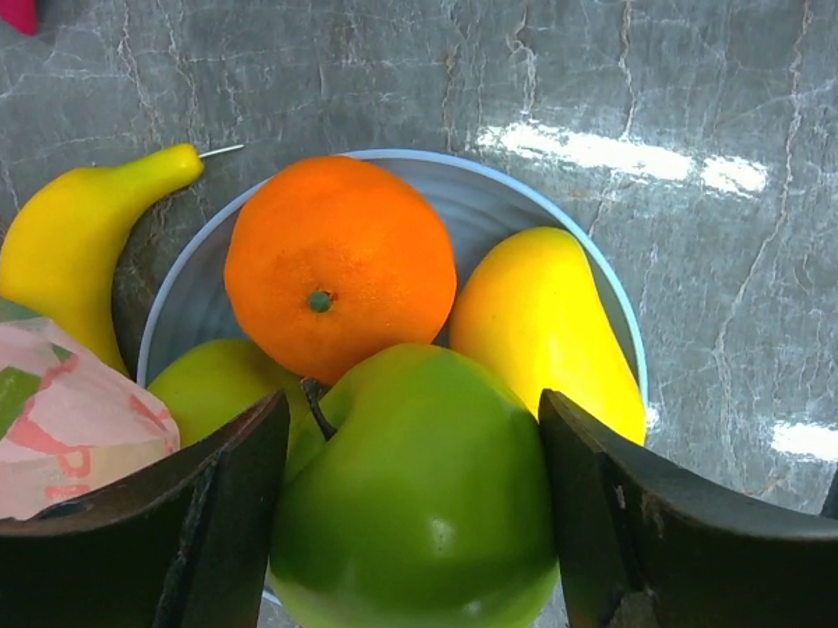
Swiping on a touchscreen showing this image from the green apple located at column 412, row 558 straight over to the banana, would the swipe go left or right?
left
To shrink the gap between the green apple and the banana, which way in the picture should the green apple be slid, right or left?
left
